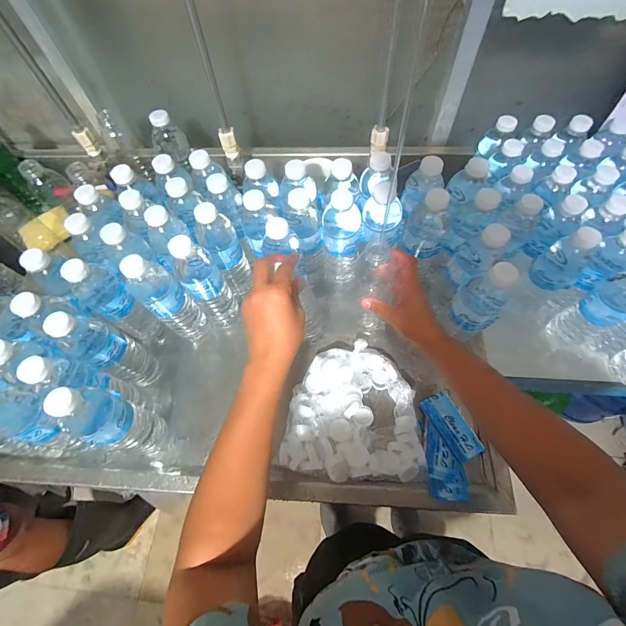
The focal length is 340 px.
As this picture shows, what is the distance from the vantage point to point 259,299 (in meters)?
0.371

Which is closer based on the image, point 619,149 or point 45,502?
point 619,149

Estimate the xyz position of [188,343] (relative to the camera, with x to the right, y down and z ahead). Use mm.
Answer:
(-225, 55, 613)

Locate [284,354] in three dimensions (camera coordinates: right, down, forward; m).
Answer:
(-0.031, 0.046, 0.376)

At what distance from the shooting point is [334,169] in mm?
519

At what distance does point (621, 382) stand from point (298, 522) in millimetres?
1069

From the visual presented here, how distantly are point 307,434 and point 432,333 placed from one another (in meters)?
0.233

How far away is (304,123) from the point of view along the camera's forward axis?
0.707 meters

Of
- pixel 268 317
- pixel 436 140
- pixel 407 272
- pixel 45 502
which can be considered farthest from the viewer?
pixel 45 502

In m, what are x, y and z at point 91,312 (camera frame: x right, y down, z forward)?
(-0.325, -0.001, 0.497)

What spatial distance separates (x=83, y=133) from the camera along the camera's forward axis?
56.4 cm

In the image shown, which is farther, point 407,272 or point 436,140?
point 436,140

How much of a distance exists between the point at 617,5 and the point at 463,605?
29.55 inches

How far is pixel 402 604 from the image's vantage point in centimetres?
27.3

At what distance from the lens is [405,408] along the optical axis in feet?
1.691

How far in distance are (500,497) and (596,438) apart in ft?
4.005

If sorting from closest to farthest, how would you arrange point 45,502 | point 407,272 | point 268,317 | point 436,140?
point 268,317 → point 407,272 → point 436,140 → point 45,502

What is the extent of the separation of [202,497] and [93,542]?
0.963 m

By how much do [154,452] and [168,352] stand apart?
169 mm

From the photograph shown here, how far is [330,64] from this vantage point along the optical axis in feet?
2.085

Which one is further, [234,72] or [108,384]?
[234,72]

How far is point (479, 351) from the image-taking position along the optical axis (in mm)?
570

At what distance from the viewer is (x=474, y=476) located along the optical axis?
48.9 centimetres
